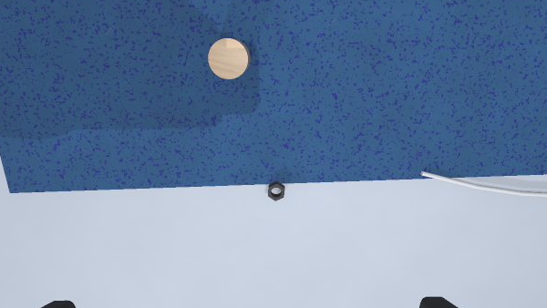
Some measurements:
What's the range from the camera to the spot at [154, 58]? Measure in inches. Reply in plain English. Answer: Estimated at 13 inches.
what depth is the nut at pixel [276, 196] at
Measure in inches. Reply in plain English. Answer: It's roughly 15 inches from the lens.
How far does the cylinder at pixel [229, 58] lie from the point of view of this shot? Measure in inches. Reply in plain English. Answer: Estimated at 12 inches.
Distance of the spot at [515, 155] from the lens? Measure in inches. Reply in plain English. Answer: 14 inches.
Check whether the distance from the camera to the spot at [80, 56] exceeds 20 inches. Answer: No
Check whether the spot at [345, 101] lies at a greater depth than the spot at [46, 261]. Answer: No
What's the depth of the spot at [342, 294] in this frame? Measure in inches. Reply in plain English. Answer: The camera is 16 inches from the spot at [342, 294].
dist the nut at pixel [276, 196] to the cylinder at pixel [229, 58]? Measure in inches. Reply in plain English. Answer: Roughly 6 inches.
